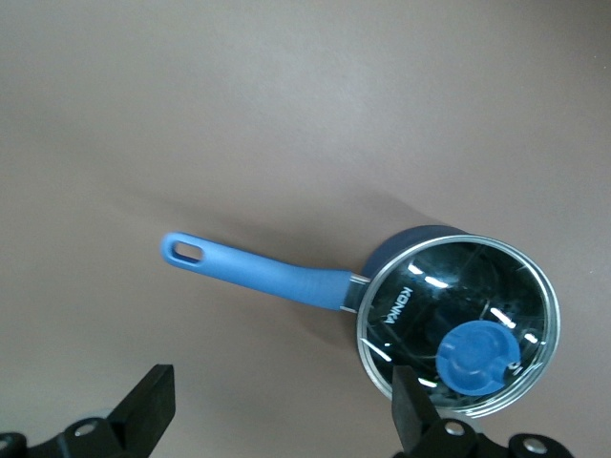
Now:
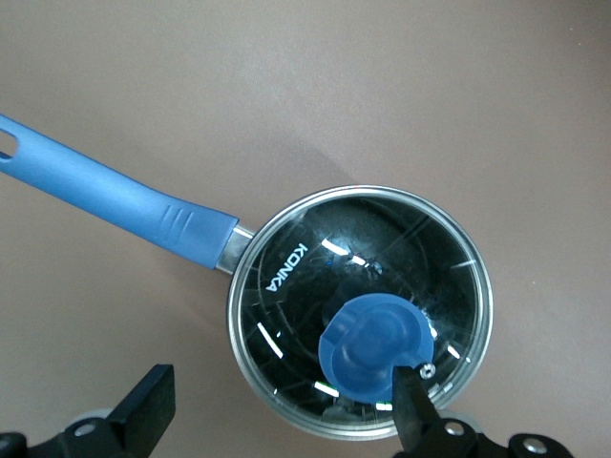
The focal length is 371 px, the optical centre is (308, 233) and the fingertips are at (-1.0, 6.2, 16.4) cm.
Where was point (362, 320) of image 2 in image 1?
[463, 339]
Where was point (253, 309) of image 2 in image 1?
[375, 336]
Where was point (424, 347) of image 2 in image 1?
[512, 352]
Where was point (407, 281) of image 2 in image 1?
[489, 302]
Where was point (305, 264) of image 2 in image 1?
[412, 302]
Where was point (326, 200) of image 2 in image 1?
[420, 251]
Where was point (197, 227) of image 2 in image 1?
[325, 284]
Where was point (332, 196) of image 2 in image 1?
[425, 247]
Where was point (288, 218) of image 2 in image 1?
[392, 268]
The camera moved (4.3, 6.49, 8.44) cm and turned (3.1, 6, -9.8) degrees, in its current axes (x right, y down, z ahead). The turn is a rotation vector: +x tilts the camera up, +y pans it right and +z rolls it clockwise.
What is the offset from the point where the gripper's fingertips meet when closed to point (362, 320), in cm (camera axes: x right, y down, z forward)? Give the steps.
In image 1: (463, 339)
Lens distortion: small
With the camera's turn undone = (463, 339) rotated by (-3.1, -6, 9.8) degrees = (400, 378)
Shift in y = 378 - 320 = 58 px
Pixels from centre = 378 - 233 = 145 px
Depth = (focal length * move down - pixels from centre * move ahead) / shift = (371 * 6.49 - 145 * 8.44) / 58 = (2407.79 - 1223.8) / 58 = 1183.99 / 58 = 20.4 cm
Right of the camera = (x - centre x) * depth / focal length = (362 - 308) * 20.4 / 371 = 3.0 cm
Down from the camera = (y - centre y) * depth / focal length = (320 - 233) * 20.4 / 371 = 4.8 cm
Offset = (right, down, depth) - fingertips = (3.0, 4.8, 20.4) - (-1.0, 6.2, 16.4) = (4.0, -1.4, 4.0) cm
Would the fingertips close on that exact spot? no
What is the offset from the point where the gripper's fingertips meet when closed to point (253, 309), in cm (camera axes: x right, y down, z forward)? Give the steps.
In image 1: (375, 336)
Lens distortion: small
With the camera's turn undone = (375, 336) rotated by (-3.1, -6, 9.8) degrees = (316, 363)
Shift in x = 316 - 253 = 63 px
Pixels from centre = 316 - 308 = 8 px
Depth = (focal length * move right - pixels from centre * move ahead) / shift = (371 * 4.3 - 8 * 8.44) / 63 = (1595.3 - 67.52) / 63 = 1527.78 / 63 = 24.3 cm
Right of the camera = (x - centre x) * depth / focal length = (253 - 308) * 24.3 / 371 = -3.6 cm
Down from the camera = (y - centre y) * depth / focal length = (309 - 233) * 24.3 / 371 = 5.0 cm
Offset = (right, down, depth) - fingertips = (-3.6, 5.0, 24.3) - (-1.0, 6.2, 16.4) = (-2.6, -1.2, 7.9) cm
Would the fingertips close on that exact spot? no
